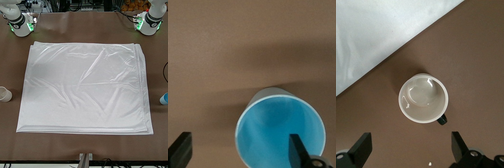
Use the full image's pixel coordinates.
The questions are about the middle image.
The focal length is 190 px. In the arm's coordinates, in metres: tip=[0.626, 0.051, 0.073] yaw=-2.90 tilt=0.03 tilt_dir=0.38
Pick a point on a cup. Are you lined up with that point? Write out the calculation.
Cup: at (274, 128)
Going straight down, the gripper lands at: (240, 142)
Gap right in the image ≈ 0.037 m
Gap up in the image ≈ -0.016 m (measured in the arm's xy plane; from this camera angle, the point appears above the landing spot)
Image right, in the arm's axes = (cos(yaw), sin(yaw)) = (cos(-2.90), sin(-2.90)) = (-0.971, -0.239)
Image up, in the arm's axes = (-sin(yaw), cos(yaw)) = (0.239, -0.971)
Move = gap right × image right + gap up × image up = 0.037 × (-0.971, -0.239) + (-0.016) × (0.239, -0.971) = (-0.040, 0.007) m
Target = tip + move = (0.626, 0.051) + (-0.040, 0.007) = (0.586, 0.058) m
Distance to move = √((-0.040)² + 0.007²) = 0.041 m
Lined up (within 0.02 m)? 0.041 ≥ 0.02, so no
